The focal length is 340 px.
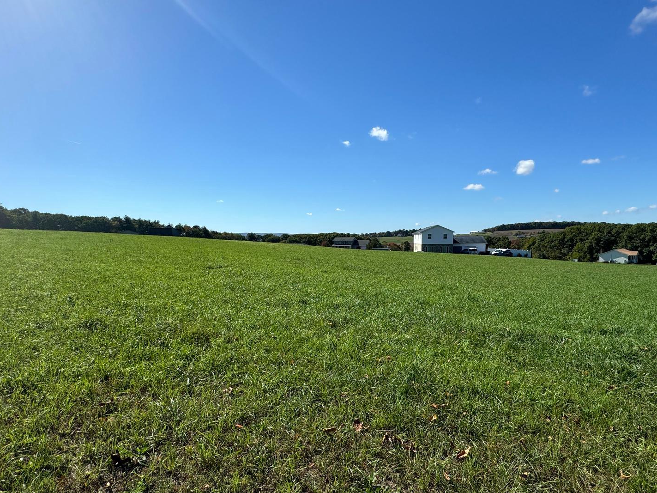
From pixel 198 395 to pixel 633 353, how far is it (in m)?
7.64

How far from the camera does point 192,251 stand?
86.1 ft

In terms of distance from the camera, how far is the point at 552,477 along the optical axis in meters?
2.77

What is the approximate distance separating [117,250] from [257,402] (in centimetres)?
2271

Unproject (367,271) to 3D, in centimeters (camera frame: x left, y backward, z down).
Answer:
(-227, -1964, 168)

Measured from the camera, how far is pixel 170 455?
2837 mm

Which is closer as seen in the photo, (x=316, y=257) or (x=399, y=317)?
(x=399, y=317)

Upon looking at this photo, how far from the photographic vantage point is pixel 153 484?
2517mm

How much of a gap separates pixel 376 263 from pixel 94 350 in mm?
23356

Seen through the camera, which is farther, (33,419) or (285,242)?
(285,242)

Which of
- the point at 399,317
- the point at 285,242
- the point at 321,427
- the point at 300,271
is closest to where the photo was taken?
the point at 321,427

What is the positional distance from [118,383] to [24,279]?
8.80m

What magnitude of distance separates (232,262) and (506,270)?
20304 mm

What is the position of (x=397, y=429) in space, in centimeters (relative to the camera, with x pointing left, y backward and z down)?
(-74, -342, 201)

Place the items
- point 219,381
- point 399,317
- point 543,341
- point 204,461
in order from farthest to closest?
point 399,317, point 543,341, point 219,381, point 204,461

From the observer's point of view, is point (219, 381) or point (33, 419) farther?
point (219, 381)

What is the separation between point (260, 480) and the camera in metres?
2.61

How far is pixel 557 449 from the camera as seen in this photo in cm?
314

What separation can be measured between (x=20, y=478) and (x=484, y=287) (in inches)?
600

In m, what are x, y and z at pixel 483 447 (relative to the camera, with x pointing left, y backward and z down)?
(-1.55, -3.16, 2.04)

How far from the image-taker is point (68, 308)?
7.09m

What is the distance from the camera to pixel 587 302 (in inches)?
463

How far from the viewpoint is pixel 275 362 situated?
5.03 metres
